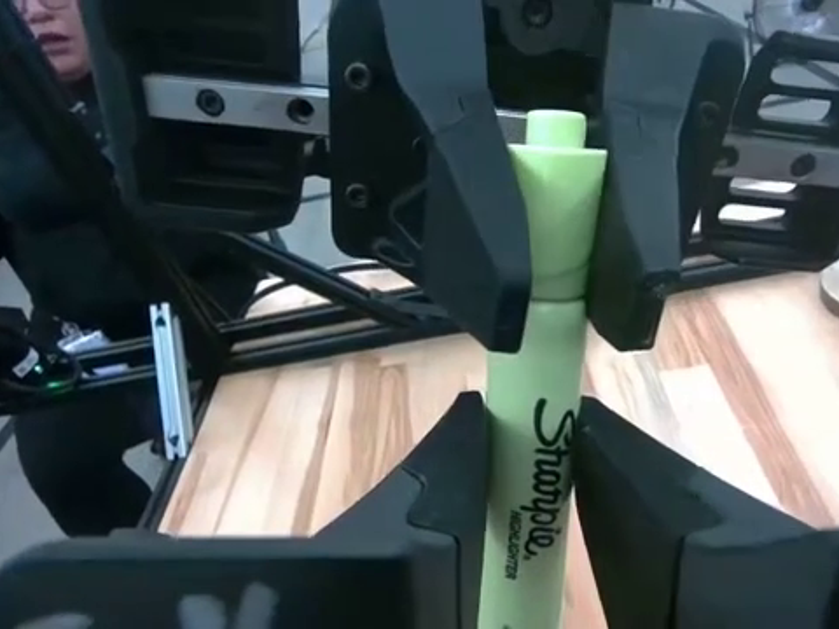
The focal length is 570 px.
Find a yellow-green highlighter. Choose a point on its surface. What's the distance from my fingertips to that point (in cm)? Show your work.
Where the fingertips would meet: pixel (530, 413), depth ≈ 10.9 cm
Yellow-green highlighter: pixel (537, 385), depth ≈ 8.9 cm
Forward = object depth - fingertip depth = 8.9 - 10.9 = -2.0 cm
Right of the fingertips ≈ -0.1 cm
Down from the fingertips ≈ -0.8 cm
Distance = sqrt(forward^2 + right^2 + down^2) = sqrt((-2.0)^2 + (-0.1)^2 + (-0.8)^2) = 2.2 cm
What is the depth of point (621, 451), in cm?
8.0
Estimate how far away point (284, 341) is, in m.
0.62
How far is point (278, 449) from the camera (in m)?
0.52
